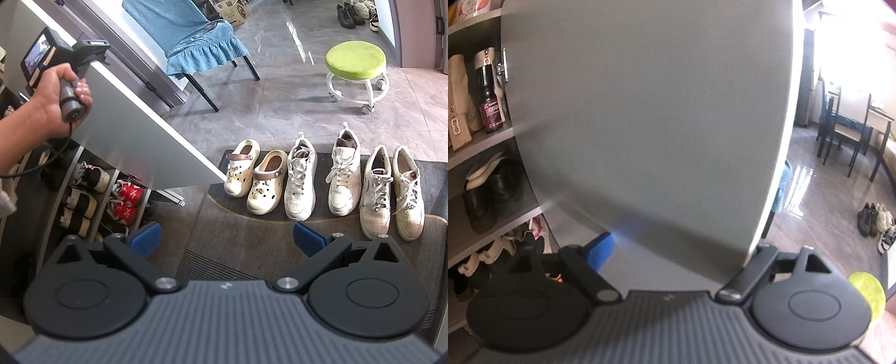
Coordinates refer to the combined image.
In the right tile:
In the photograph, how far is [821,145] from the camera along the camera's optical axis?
1664 mm

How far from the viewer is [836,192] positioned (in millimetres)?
1221

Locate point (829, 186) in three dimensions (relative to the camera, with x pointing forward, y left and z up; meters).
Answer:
(1.282, -1.292, 0.011)

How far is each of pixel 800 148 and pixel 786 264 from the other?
2263 mm

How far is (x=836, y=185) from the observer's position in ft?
4.227

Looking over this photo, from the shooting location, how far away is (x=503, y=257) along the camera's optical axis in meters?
0.398

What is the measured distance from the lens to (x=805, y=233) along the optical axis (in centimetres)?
95.1

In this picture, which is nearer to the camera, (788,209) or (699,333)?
(699,333)

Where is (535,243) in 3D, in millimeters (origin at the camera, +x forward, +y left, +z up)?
(445, 347, -143)

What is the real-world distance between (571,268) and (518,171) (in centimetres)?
46.5

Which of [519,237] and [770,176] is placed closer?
[770,176]

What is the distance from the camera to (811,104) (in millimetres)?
2204

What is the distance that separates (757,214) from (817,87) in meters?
3.180

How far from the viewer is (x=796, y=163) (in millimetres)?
1596

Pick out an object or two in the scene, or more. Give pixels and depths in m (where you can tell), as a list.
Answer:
- glossy grey tiled floor (820, 196): 1.200 m
- dim open shoe shelves (478, 139)
- bright window (850, 65)

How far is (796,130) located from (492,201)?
2917 mm

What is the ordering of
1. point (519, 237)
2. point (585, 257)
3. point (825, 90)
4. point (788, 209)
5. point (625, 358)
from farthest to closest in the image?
1. point (825, 90)
2. point (788, 209)
3. point (519, 237)
4. point (585, 257)
5. point (625, 358)

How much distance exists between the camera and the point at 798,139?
201.8 cm
